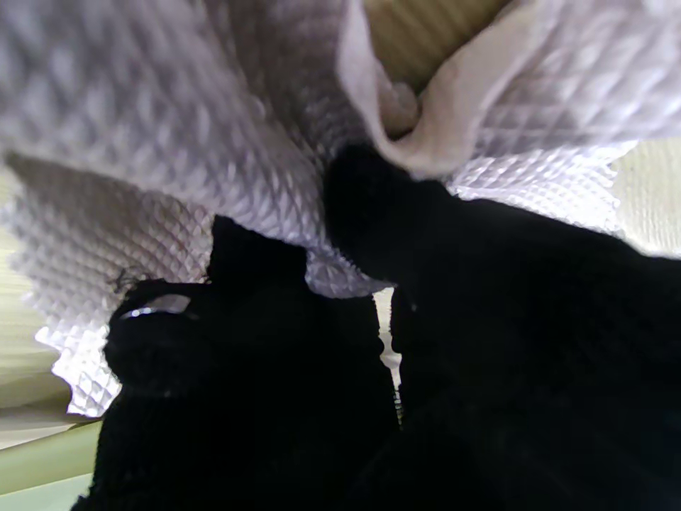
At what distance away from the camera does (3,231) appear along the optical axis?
0.289 ft

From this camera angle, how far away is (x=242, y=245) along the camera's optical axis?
92mm

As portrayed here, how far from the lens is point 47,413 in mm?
236

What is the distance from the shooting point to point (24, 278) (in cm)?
10.5

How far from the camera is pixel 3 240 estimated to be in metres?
0.091

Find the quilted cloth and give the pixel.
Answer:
(167,121)

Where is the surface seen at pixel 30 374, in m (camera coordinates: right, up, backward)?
(-0.140, -0.054, -0.170)

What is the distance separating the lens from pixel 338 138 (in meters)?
0.087

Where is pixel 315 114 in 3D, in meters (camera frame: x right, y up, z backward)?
(-0.005, 0.030, -0.082)

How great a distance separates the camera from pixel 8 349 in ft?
0.464

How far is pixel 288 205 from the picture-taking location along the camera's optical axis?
8.4 centimetres
